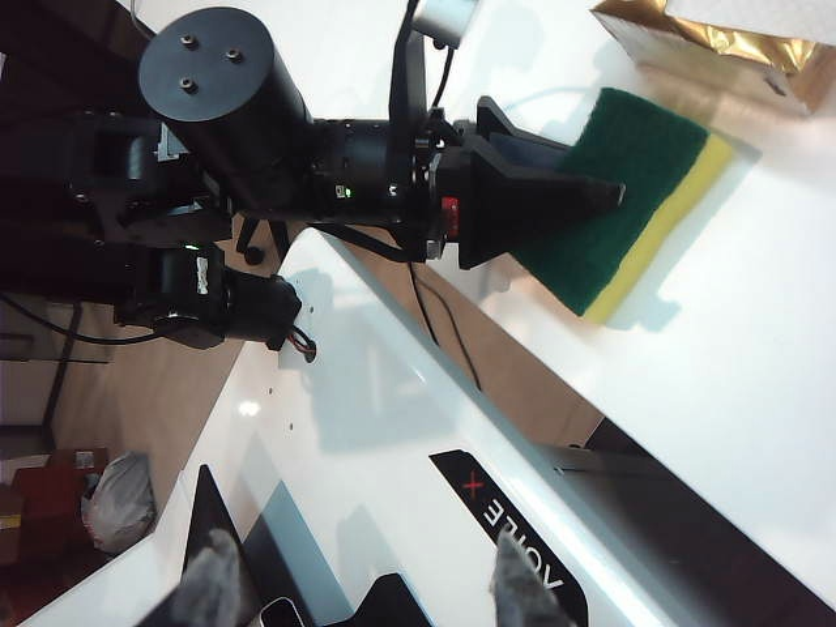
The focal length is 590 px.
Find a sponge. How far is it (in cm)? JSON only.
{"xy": [642, 196], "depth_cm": 28.1}
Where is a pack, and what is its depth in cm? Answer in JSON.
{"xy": [706, 38], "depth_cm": 23.8}
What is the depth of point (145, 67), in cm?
24.2
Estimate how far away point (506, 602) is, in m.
0.09
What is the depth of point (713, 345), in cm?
27.5
